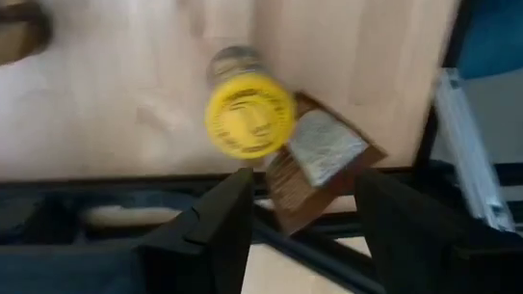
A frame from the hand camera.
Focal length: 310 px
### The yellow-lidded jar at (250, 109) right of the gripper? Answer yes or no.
No

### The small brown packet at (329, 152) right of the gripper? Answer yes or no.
Yes

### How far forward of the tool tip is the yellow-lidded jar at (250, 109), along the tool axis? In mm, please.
63 mm

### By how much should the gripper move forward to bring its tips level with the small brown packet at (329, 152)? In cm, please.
9 cm

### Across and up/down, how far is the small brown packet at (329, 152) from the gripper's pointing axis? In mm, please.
Right by 27 mm and down by 28 mm

